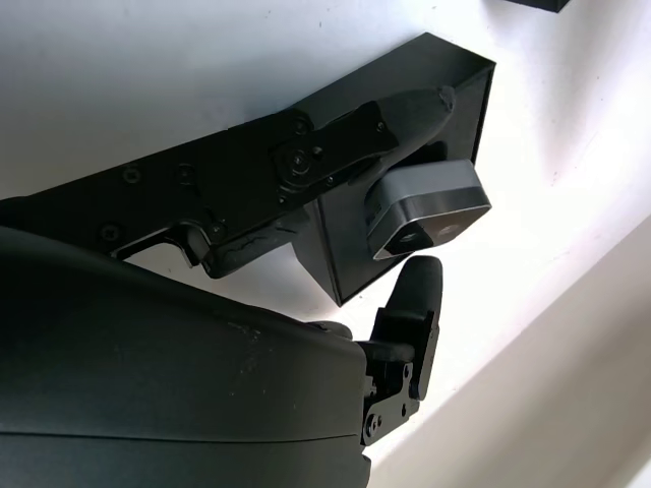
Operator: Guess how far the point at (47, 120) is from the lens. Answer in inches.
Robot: 4.2 in
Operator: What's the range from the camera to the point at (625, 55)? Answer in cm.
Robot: 29.6 cm
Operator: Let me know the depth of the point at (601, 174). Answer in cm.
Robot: 43.6 cm
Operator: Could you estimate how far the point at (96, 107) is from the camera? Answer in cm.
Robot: 11.2 cm
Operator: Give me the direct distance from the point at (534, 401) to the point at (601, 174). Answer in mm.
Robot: 556 mm
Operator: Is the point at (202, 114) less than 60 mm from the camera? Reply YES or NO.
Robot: NO
